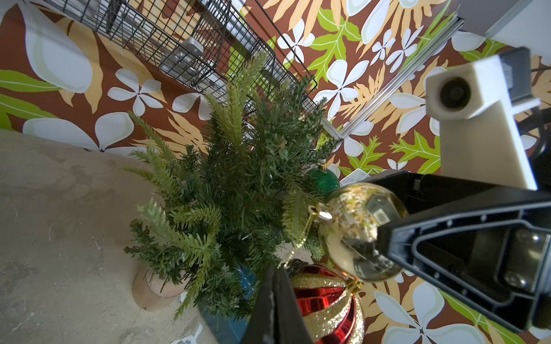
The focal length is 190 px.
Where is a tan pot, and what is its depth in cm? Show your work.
Position in the image: (152, 299)
Endpoints: (132, 284), (176, 298)
Apparent size = √((176 − 132)² + (298 − 284)²) = 46 px
Real size ≈ 7.4 cm
Distance from the camera = focal length × real size ÷ apparent size = 190 × 7.4 ÷ 46 = 30.6 cm
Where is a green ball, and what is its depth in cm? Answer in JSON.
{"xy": [326, 179], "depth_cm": 26.5}
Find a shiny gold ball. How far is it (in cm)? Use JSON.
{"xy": [364, 205], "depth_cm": 11.8}
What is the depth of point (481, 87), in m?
0.119
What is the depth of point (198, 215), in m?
0.164
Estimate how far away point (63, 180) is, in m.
0.347
